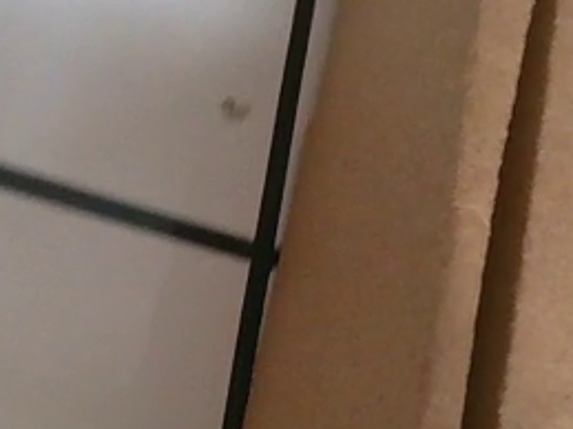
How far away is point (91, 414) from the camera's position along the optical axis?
130 millimetres

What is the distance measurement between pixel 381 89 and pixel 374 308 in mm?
38

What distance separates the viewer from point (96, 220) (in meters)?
0.138

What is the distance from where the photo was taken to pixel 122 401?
0.133 meters

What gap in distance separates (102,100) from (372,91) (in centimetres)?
4.3

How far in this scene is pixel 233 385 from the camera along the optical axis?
0.142m

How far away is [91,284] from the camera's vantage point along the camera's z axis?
0.135m

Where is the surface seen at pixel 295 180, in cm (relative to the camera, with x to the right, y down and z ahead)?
(0.1, -0.6, 15.6)

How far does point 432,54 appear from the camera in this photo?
127 millimetres

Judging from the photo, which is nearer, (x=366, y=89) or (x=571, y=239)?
(x=571, y=239)

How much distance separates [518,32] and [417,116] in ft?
0.056

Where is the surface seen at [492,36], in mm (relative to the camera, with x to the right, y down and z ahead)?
(27, -23, 119)

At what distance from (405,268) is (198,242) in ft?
0.142

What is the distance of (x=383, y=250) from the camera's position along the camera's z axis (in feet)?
0.393

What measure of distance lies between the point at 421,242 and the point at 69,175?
0.057 metres

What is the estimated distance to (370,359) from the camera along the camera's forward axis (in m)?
0.113

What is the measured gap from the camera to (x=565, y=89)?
0.127 meters

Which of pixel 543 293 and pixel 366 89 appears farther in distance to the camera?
pixel 366 89

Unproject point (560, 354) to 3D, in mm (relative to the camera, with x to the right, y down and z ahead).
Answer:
(37, 19, 118)

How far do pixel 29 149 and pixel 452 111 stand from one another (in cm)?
6.4
